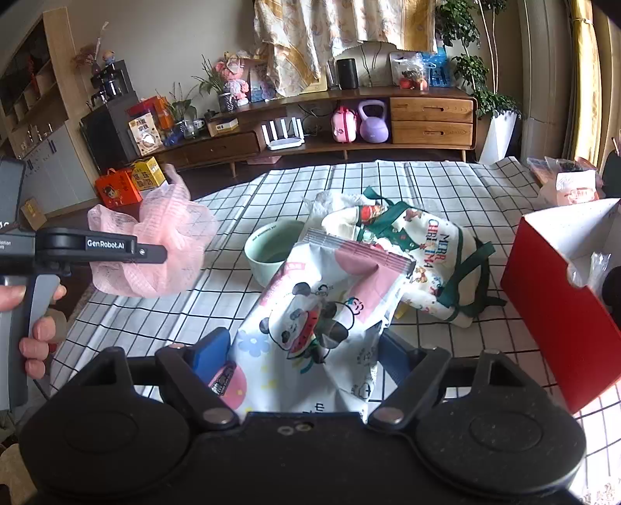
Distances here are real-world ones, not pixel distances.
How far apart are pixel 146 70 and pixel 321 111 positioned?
1.543 m

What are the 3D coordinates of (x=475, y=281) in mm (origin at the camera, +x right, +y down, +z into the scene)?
(204, 21, 304)

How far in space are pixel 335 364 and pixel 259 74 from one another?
82.22 inches

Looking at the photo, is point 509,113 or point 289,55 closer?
point 509,113

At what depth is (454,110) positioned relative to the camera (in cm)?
131.8

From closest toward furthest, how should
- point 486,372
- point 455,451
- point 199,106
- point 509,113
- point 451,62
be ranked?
1. point 455,451
2. point 486,372
3. point 509,113
4. point 451,62
5. point 199,106

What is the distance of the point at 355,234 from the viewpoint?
0.303 meters

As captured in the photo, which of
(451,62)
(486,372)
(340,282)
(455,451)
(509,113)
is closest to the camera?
(455,451)

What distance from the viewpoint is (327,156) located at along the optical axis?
1.901 metres

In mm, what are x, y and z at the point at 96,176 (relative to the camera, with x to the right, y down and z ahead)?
(-2139, -892, 2299)

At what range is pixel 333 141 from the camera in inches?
68.84

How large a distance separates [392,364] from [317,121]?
6.686 ft

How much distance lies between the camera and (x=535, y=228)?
233 millimetres

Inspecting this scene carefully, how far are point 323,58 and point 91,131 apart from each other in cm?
205.1

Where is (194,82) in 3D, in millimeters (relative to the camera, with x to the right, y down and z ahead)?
(-854, -1407, 1802)

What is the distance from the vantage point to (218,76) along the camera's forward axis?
1694mm

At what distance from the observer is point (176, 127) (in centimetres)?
198.5

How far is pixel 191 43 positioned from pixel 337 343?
2.384 m

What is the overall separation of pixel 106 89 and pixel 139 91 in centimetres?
31.5

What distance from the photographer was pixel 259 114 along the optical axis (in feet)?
5.685

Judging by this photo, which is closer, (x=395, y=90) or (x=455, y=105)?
(x=455, y=105)

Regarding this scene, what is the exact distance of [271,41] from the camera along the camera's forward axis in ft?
4.502

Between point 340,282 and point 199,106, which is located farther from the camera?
point 199,106
